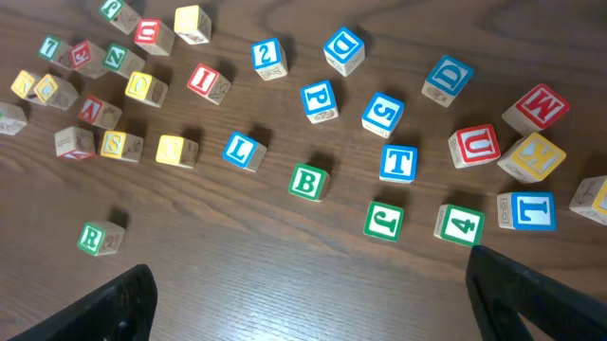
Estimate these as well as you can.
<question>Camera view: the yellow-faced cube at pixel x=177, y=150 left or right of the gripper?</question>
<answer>Left.</answer>
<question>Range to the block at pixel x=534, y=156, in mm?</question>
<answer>~250mm.</answer>
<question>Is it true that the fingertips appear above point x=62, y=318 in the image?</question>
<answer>Yes.</answer>
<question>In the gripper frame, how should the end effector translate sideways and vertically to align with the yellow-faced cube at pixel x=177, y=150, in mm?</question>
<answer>133mm to the left; 47mm down.</answer>
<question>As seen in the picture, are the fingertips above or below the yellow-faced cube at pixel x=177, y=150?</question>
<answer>Below.</answer>
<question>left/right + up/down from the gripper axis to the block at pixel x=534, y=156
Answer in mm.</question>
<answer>191mm to the right; 24mm down.</answer>
